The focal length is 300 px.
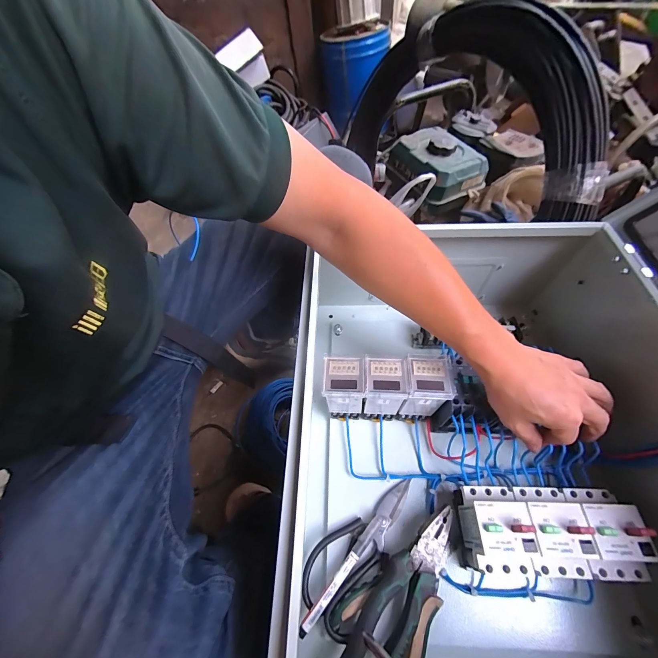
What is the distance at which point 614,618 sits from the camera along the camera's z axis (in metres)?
0.322

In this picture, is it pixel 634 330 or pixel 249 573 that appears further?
pixel 634 330

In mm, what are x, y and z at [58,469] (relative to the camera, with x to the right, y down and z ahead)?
(-277, 144, 304)

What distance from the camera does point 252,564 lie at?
1.369ft

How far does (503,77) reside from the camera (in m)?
1.007

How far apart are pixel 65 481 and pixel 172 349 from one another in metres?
0.172

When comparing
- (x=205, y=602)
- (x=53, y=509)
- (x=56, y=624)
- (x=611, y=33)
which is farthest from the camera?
(x=611, y=33)

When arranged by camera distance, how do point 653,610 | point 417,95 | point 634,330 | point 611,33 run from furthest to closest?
point 611,33, point 417,95, point 634,330, point 653,610

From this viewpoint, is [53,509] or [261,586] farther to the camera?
[261,586]

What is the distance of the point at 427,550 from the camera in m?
0.328

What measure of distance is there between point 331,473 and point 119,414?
0.275 meters

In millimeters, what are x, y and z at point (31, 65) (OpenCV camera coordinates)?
(-136, -120, 136)

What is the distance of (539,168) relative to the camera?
78.0 centimetres

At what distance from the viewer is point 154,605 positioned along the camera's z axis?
0.210 meters

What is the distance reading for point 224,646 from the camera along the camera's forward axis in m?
0.241

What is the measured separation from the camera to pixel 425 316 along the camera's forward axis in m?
0.306

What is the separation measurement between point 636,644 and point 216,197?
586 millimetres

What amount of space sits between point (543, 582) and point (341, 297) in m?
0.475

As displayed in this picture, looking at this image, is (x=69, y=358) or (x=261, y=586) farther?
(x=261, y=586)

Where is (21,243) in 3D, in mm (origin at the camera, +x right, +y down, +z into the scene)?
(-165, -46, 160)

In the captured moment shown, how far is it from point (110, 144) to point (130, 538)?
29.0 centimetres

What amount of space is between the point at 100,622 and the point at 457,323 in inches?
14.04

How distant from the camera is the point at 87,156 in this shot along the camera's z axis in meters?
0.167
